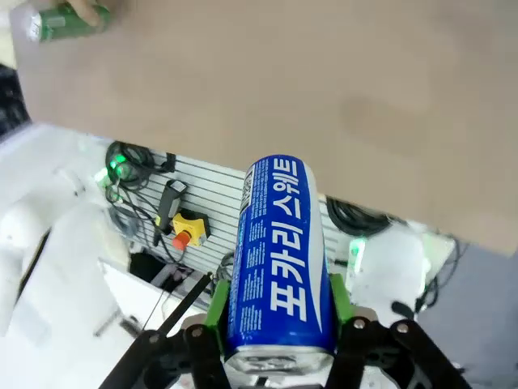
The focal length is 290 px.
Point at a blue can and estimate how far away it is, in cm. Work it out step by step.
Position in the image: (282, 251)
Opposite edges: (233, 265), (326, 265)
Apparent size = 326 − 233 = 93 px
Physical size ≈ 3.9 cm
Depth = focal length × physical size / apparent size = 290 × 3.9 / 93 = 12.2 cm
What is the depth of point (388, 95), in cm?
29.7
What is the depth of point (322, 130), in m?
0.36
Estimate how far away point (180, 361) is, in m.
0.09
